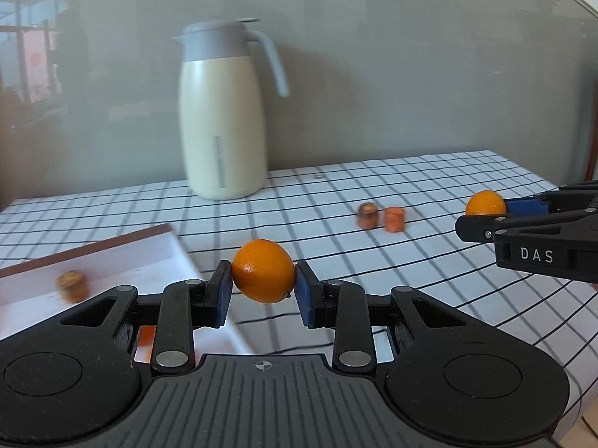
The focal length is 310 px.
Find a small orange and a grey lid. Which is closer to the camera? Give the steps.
Small orange: at (263, 270), depth ≈ 13.9 cm
Grey lid: at (214, 43), depth ≈ 40.6 cm
Comparison: 13.9 < 40.6
Answer: small orange
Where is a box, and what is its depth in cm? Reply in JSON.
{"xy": [55, 260], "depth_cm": 28.3}
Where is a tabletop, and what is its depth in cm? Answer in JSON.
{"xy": [363, 266], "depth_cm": 32.6}
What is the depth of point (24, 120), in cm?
50.5
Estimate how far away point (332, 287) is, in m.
0.106
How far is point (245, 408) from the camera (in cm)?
4.7
